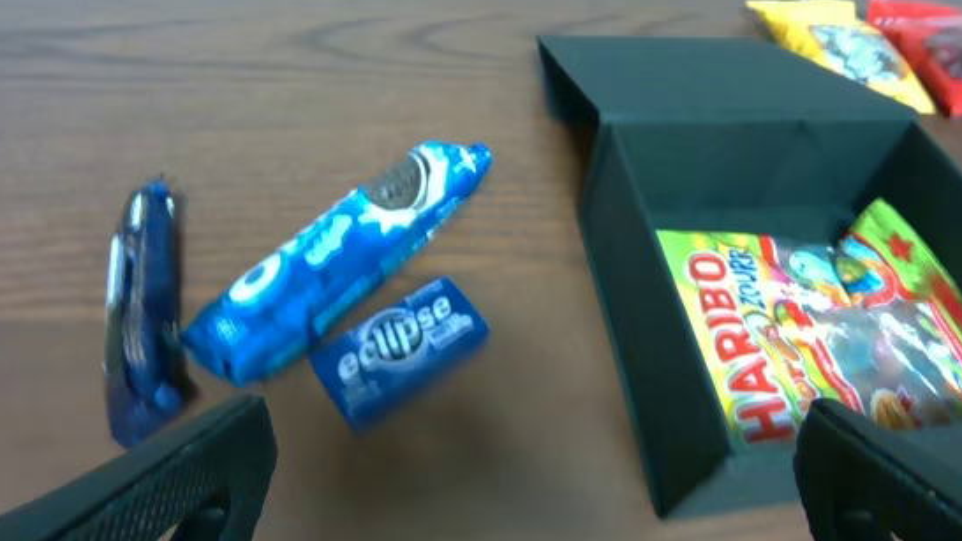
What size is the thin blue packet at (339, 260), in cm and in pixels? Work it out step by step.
Actual size ≈ 18.4 cm
Edge pixels: (206, 367), (484, 145)
Size in pixels = sqrt((484 - 206)^2 + (367 - 145)^2) = 356 px
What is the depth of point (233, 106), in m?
0.40
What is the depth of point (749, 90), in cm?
35.4
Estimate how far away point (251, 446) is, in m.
0.09
